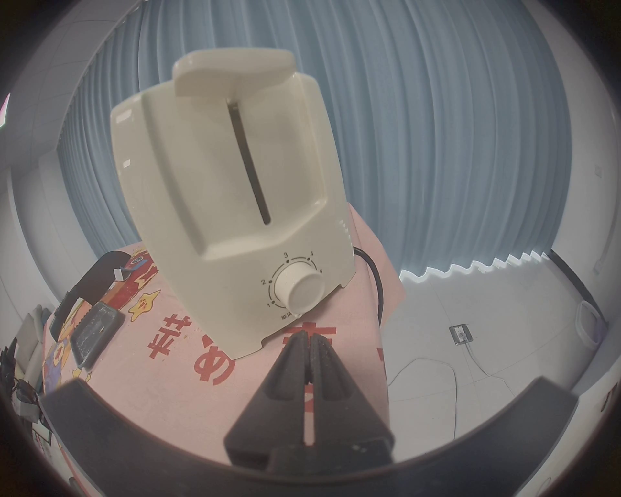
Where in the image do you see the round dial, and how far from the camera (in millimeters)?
(303, 287), 91 millimeters

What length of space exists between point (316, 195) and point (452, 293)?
49.07 inches

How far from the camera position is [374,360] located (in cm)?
8.9

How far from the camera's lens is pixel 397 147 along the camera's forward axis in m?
0.679

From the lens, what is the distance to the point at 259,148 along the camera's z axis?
0.242 feet

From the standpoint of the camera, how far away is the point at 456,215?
77.8 cm

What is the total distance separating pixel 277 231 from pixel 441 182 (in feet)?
3.264

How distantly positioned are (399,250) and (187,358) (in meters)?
1.093

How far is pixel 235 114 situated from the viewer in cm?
6.1

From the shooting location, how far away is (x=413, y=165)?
0.716 meters

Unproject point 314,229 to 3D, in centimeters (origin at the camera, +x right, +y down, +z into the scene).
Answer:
(0.2, -1.1, 10.1)

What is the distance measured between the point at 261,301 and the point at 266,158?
0.257 feet

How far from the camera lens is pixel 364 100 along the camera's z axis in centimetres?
59.2

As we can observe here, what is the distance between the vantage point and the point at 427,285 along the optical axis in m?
0.989

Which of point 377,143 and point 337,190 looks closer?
point 337,190

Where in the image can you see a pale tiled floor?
(505, 311)

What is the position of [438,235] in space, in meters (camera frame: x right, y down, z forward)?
(0.778, -0.078, 0.876)

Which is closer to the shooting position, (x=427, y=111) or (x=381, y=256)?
(x=381, y=256)

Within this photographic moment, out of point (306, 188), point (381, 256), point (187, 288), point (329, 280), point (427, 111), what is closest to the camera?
point (187, 288)

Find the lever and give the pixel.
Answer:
(232,70)

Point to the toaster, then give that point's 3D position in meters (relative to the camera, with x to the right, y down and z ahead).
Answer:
[226,188], at (-0.039, -0.028, 0.070)

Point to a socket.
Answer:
(461, 333)

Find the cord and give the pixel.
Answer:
[379,289]
